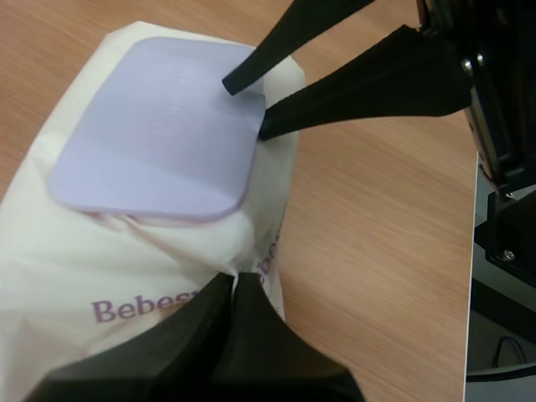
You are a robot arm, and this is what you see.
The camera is 17.8 cm above the table.
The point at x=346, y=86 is 11.7 cm above the table.
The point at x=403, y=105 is 12.0 cm above the table.
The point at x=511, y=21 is 15.3 cm above the table.
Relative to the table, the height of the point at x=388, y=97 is 12.1 cm.
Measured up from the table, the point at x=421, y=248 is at 0.0 cm.
